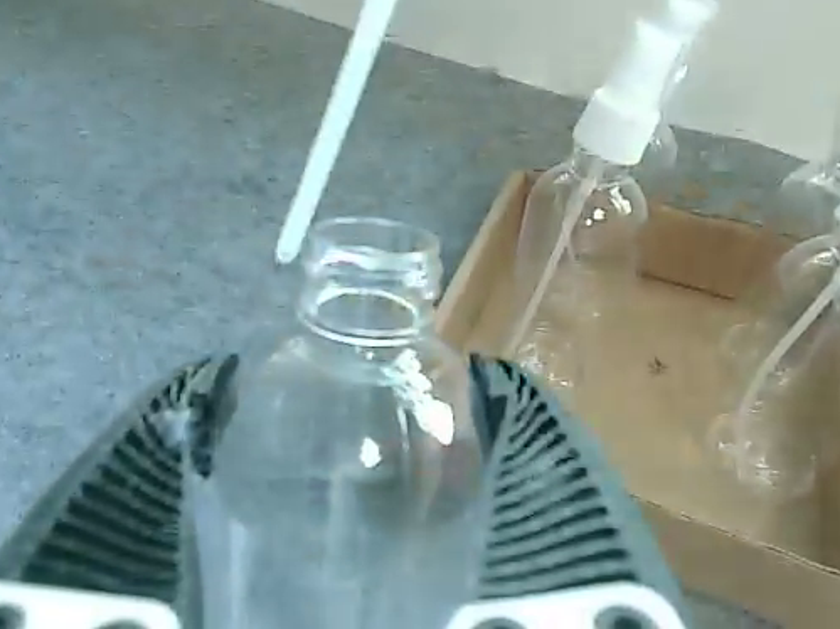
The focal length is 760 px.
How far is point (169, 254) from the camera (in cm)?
36.6
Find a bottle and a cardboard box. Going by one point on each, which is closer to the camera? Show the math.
Bottle: pixel (584, 216), depth ≈ 25.7 cm
Cardboard box: pixel (805, 562), depth ≈ 21.2 cm
Comparison: 21.2 < 25.7
Closer: cardboard box
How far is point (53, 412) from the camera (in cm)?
29.2
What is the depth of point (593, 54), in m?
0.48
